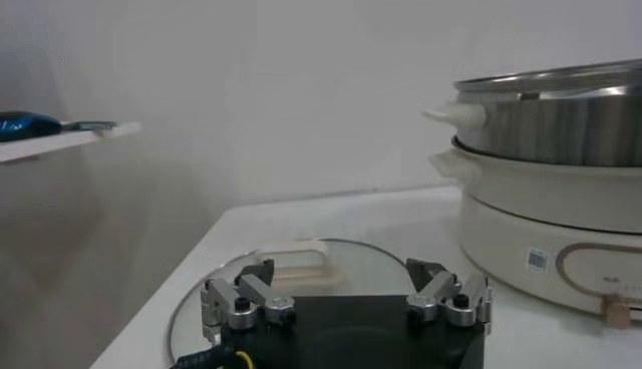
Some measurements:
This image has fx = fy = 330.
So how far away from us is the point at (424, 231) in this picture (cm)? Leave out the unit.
51.8
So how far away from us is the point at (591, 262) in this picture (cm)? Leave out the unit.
28.4
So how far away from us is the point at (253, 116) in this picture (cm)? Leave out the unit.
68.7
